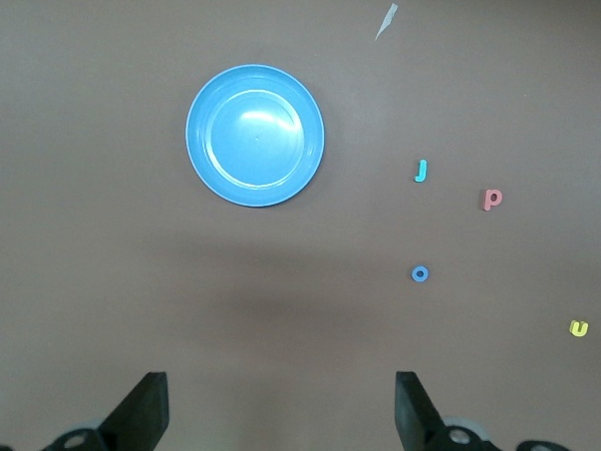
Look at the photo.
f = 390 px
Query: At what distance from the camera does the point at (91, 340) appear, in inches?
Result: 24.8 in, roughly.
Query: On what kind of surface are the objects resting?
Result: The objects are resting on a plain, brownish-grey flat surface.
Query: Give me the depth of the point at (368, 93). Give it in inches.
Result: 22.3 in.
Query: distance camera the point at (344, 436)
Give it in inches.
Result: I'd say 25.4 in.
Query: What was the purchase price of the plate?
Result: The photo does not show what the plate cost, so its price cannot be determined.
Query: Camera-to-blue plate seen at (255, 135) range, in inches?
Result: Close to 22.5 in.
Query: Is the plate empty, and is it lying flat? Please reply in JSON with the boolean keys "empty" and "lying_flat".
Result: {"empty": true, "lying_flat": true}
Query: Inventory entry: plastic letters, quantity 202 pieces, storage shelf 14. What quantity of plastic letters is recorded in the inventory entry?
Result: The inventory entry records a quantity of 202 pieces.
